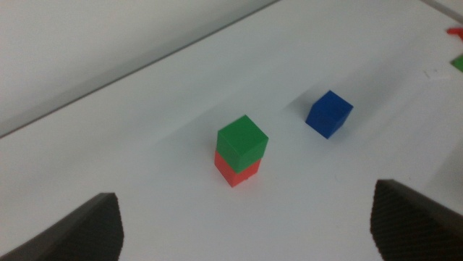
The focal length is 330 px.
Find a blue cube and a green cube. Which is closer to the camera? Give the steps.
Blue cube: pixel (330, 111), depth ≈ 54.2 cm
Green cube: pixel (241, 138), depth ≈ 43.8 cm
Compare the depths: 43.8 < 54.2
Answer: green cube
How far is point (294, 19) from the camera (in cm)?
78.3
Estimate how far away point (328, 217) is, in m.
0.49
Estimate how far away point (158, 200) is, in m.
0.48
